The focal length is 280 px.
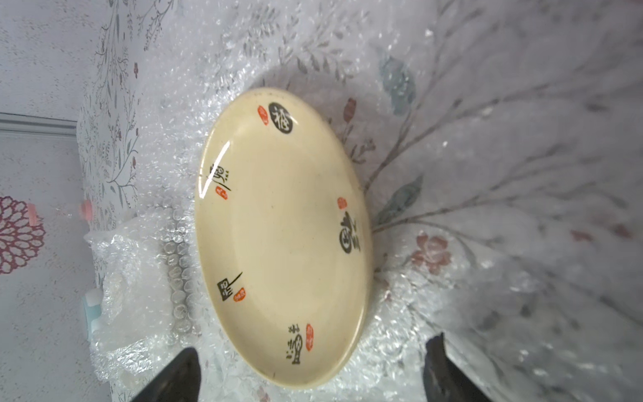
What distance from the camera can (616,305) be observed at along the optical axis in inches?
3.07

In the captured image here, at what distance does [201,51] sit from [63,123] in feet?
2.48

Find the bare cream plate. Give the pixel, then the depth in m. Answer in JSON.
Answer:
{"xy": [283, 240], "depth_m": 0.170}

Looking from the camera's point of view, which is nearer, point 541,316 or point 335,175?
point 541,316

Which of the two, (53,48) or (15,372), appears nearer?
(53,48)

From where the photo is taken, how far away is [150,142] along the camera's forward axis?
32.2 cm

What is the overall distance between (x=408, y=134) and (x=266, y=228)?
0.10m

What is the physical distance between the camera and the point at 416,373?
11.8 centimetres

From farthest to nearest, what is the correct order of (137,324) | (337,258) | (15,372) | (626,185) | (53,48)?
(15,372) → (53,48) → (137,324) → (337,258) → (626,185)

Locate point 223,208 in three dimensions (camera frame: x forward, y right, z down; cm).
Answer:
(20.3, -7.2, 0.5)

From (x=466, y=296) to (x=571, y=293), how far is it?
0.03m

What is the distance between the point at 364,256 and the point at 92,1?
1.952 feet

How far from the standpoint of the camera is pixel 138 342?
0.817 ft

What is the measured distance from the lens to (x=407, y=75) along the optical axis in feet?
0.37

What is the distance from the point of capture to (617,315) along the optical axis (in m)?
0.08

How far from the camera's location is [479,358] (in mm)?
102

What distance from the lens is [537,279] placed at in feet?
0.29

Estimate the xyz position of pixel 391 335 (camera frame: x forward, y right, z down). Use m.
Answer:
(0.124, 0.031, 0.056)
